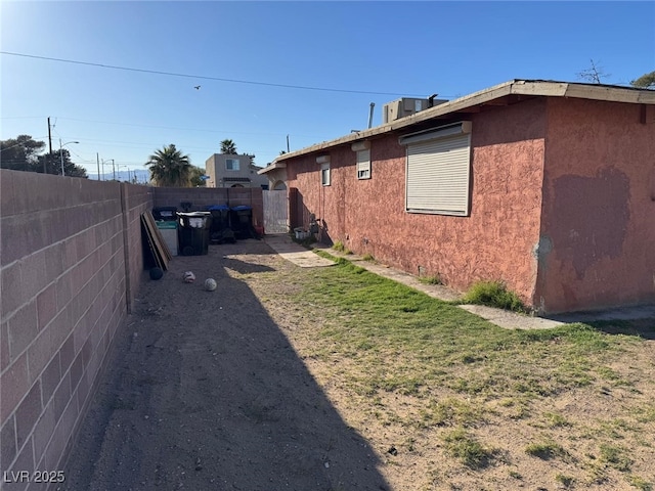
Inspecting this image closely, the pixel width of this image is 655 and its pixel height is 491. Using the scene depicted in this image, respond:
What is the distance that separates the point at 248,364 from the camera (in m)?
4.36

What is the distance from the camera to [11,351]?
179 centimetres

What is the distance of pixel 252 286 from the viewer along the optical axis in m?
8.12

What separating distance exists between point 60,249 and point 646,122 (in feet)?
23.8

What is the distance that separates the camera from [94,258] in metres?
3.78

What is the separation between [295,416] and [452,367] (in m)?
1.73

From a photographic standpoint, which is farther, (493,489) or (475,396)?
(475,396)

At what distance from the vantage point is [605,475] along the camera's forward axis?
258 centimetres

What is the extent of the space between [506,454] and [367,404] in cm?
110

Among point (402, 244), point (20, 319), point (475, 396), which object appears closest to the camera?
point (20, 319)

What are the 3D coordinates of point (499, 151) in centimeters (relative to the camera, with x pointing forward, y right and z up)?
(632, 257, 140)

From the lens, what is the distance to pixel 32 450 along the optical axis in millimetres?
1981

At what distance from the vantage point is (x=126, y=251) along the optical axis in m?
6.05

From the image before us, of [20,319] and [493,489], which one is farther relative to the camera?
[493,489]

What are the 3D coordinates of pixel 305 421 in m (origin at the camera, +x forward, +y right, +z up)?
(3.24, -0.17, -1.35)

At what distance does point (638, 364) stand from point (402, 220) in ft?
18.2

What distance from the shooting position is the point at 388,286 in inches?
304

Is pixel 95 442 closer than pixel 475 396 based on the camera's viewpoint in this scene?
Yes

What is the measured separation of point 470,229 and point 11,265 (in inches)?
253

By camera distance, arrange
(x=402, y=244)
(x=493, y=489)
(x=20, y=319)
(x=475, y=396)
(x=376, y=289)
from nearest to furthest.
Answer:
(x=20, y=319), (x=493, y=489), (x=475, y=396), (x=376, y=289), (x=402, y=244)

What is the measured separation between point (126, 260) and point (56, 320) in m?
3.70

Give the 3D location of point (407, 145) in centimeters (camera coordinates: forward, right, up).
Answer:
(889, 168, 209)

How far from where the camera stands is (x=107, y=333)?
165 inches
